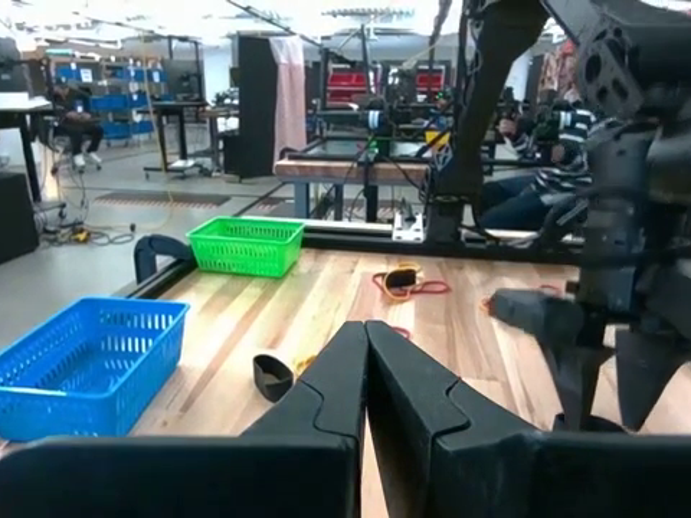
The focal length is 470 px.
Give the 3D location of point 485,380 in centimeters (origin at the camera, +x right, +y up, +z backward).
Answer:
(12.7, -11.1, -42.7)

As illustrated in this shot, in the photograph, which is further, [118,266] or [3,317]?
[118,266]

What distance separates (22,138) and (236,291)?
141.34 inches

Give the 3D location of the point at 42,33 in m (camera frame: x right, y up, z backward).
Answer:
(-2.699, 2.008, -4.014)

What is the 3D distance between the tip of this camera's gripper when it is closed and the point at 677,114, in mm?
271

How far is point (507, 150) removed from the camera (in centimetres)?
197.5

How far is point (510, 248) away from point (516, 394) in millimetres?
373

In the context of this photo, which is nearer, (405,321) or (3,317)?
(405,321)

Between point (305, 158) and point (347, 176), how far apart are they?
0.729 ft

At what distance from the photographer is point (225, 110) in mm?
4850

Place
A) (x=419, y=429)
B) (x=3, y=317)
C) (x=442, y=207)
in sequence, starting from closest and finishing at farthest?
(x=419, y=429) < (x=442, y=207) < (x=3, y=317)

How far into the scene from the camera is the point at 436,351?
47.3cm

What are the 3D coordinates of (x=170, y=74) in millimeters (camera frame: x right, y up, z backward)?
(-1784, 1886, -4675)

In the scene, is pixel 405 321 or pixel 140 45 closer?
pixel 405 321

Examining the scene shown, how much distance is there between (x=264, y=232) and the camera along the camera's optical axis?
0.734m

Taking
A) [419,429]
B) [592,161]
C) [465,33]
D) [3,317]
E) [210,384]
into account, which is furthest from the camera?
[3,317]

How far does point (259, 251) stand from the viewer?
639 mm

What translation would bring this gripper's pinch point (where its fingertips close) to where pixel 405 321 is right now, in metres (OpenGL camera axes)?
(0.063, -0.052, -0.428)

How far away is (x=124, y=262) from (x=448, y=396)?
339.8 centimetres

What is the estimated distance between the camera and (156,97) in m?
4.730

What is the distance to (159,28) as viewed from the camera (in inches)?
173.35

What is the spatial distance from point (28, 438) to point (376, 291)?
1.347ft

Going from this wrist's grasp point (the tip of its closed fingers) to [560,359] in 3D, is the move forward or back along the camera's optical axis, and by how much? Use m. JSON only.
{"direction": "forward", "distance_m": 0.223}

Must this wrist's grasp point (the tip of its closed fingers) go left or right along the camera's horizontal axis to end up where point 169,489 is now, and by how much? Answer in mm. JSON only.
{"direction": "left", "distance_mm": 19}

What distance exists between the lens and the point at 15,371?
0.349m

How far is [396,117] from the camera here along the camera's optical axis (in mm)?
1925

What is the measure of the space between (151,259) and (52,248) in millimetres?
3236
